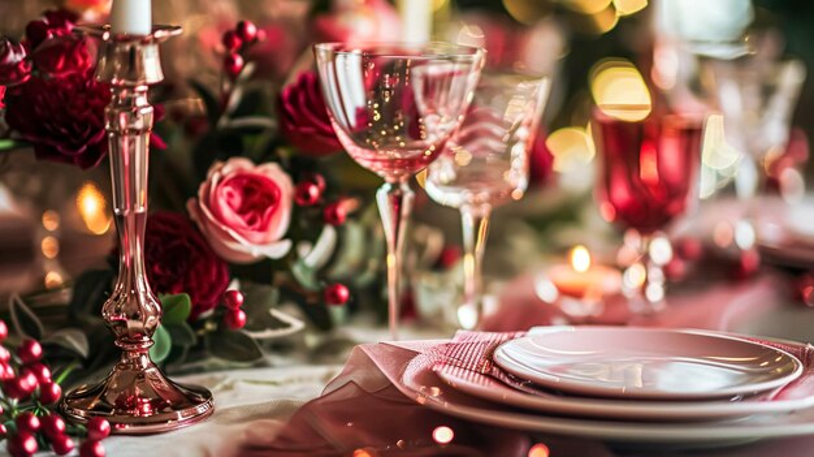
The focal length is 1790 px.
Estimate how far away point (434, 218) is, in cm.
154.7
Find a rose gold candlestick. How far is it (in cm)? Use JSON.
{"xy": [131, 289], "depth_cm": 102.8}
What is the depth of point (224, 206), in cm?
116.6
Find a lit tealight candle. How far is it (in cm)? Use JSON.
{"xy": [584, 277], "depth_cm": 145.2}
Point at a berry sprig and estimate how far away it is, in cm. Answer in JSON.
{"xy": [238, 46], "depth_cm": 119.6}
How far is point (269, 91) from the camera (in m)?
1.263
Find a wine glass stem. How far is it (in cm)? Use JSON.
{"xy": [394, 237], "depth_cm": 116.3}
